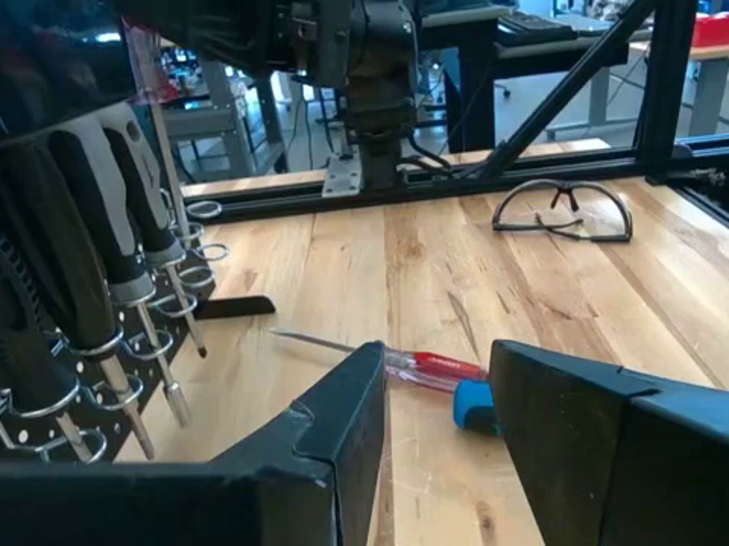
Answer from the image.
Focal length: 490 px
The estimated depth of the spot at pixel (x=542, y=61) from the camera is 107.1 centimeters.
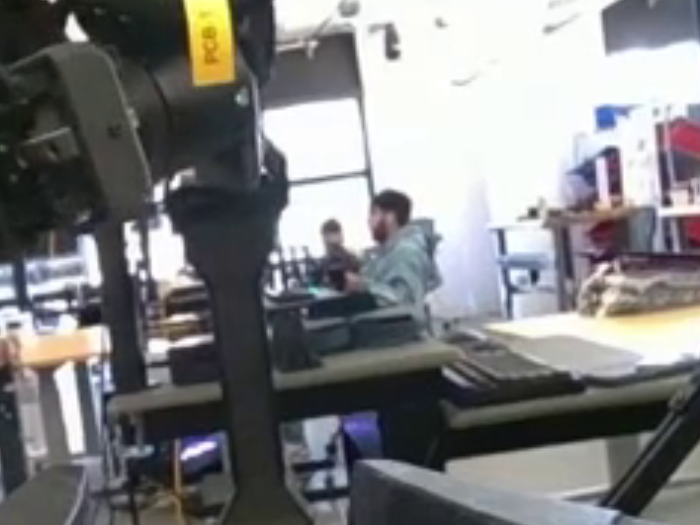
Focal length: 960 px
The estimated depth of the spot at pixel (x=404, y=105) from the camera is 493.6 centimeters.
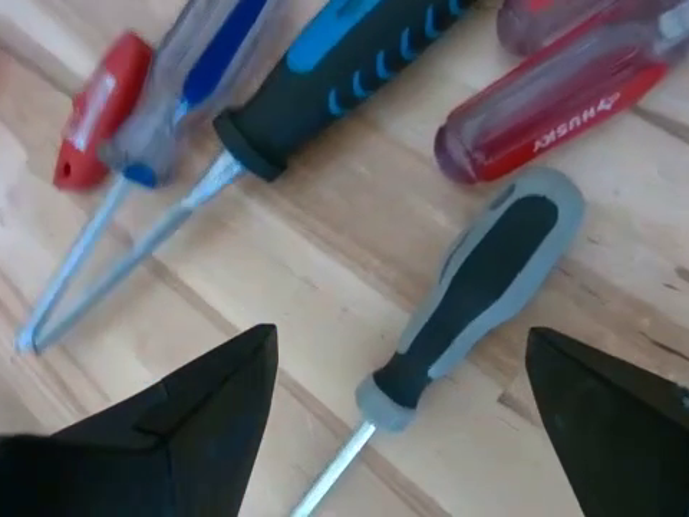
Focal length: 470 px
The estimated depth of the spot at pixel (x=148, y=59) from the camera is 20.8 centimeters.
